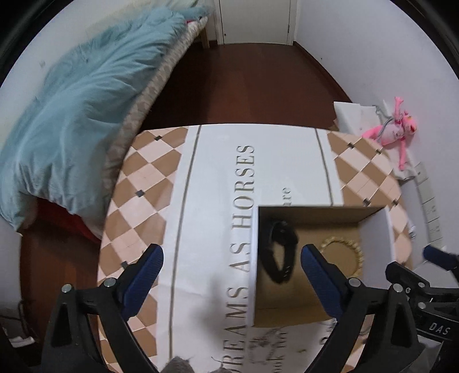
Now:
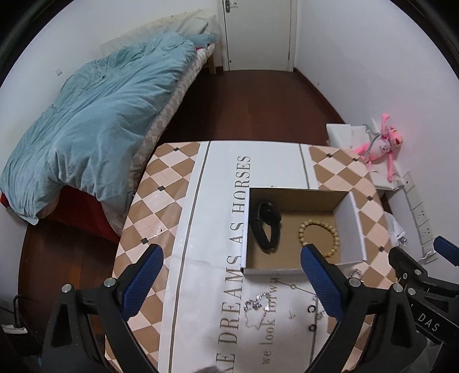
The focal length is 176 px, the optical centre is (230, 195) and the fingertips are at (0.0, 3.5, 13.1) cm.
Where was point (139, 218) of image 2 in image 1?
[117, 235]
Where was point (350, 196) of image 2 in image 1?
[386, 212]
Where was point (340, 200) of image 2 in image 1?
[371, 215]
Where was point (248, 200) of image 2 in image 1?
[257, 217]
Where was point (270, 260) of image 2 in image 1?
[281, 292]
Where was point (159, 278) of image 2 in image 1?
[147, 310]
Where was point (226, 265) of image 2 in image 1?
[226, 300]
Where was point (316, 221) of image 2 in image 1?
[339, 237]
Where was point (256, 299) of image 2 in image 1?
[263, 336]
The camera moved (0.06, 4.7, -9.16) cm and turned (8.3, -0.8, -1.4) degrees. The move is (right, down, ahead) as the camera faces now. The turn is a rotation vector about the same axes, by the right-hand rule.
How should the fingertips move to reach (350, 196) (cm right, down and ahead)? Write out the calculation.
In image 1: (386, 212)
Lens distortion: too large to triangulate
Depth by eye ≈ 23.8 cm
Right of the camera ≈ 19.5 cm
Down from the camera ≈ 0.2 cm
Offset = (right, down, depth) − fingertips = (19.5, 0.2, 23.8) − (0.0, 3.5, 13.1) = (19.5, -3.3, 10.7) cm
Would closing now pinch that exact spot? no
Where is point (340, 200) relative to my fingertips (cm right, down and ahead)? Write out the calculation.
In image 1: (371, 215)
Lens distortion: too large to triangulate
Depth by eye ≈ 26.7 cm
Right of the camera ≈ 19.5 cm
Down from the camera ≈ 1.0 cm
Offset = (right, down, depth) − fingertips = (19.5, 1.0, 26.7) − (0.0, 3.5, 13.1) = (19.5, -2.5, 13.6) cm
Would closing now pinch that exact spot? no
